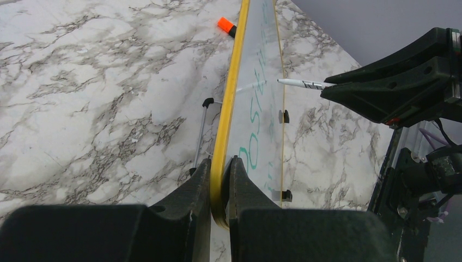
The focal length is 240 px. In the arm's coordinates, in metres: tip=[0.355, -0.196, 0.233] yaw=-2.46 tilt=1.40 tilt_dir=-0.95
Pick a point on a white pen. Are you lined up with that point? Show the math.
White pen: pixel (311, 84)
Where the gripper would land if lowered straight down: (221, 163)
Error right in the picture ≈ 0.136 m
Error up in the picture ≈ 0.147 m
Picture right, in the arm's axes = (cos(yaw), sin(yaw)) = (cos(-2.46), sin(-2.46)) = (-0.777, -0.630)
Picture up, in the arm's axes = (-sin(yaw), cos(yaw)) = (0.630, -0.777)
Move = error right · picture right + error up · picture up = 0.136 · (-0.777, -0.630) + 0.147 · (0.630, -0.777) = (-0.013, -0.200) m
Target = tip + move = (0.355, -0.196) + (-0.013, -0.200) = (0.342, -0.396) m
Distance to move = √((-0.013)² + (-0.200)²) = 0.200 m
Lined up (within 0.02 m)? 0.200 ≥ 0.02, so no
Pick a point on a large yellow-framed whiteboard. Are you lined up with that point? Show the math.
Large yellow-framed whiteboard: pixel (250, 125)
Where the gripper would land if lowered straight down: (221, 163)
Error right in the picture ≈ 0.030 m
Error up in the picture ≈ 0.044 m
Picture right, in the arm's axes = (cos(yaw), sin(yaw)) = (cos(-2.46), sin(-2.46)) = (-0.777, -0.630)
Picture up, in the arm's axes = (-sin(yaw), cos(yaw)) = (0.630, -0.777)
Move = error right · picture right + error up · picture up = 0.030 · (-0.777, -0.630) + 0.044 · (0.630, -0.777) = (0.004, -0.053) m
Target = tip + move = (0.355, -0.196) + (0.004, -0.053) = (0.359, -0.249) m
Distance to move = √(0.004² + (-0.053)²) = 0.053 m
Lined up (within 0.02 m)? 0.053 ≥ 0.02, so no
